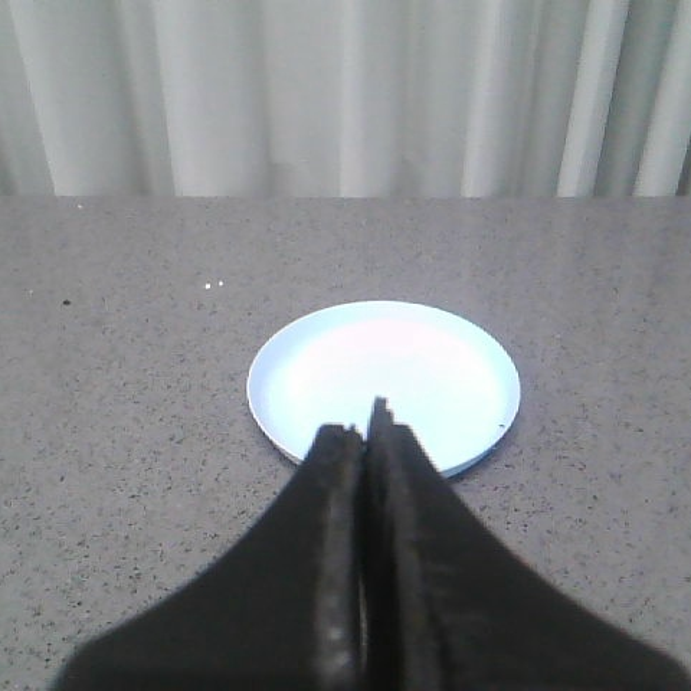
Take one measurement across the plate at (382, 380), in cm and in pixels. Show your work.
Actual size ≈ 18.4 cm
Edge pixels: (250, 372), (519, 398)
Size in the image = √((519 − 250)² + (398 − 372)²) = 270 px
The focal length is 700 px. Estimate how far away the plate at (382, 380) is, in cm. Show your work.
Depth = focal length × actual size ÷ size in the image = 700 × 18.4 ÷ 270 = 47.7 cm
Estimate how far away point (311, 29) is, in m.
0.68
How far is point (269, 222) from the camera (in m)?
0.72
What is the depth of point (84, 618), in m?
0.36
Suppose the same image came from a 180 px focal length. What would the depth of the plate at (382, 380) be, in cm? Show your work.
Depth = focal length × actual size ÷ size in the image = 180 × 18.4 ÷ 270 = 12.3 cm
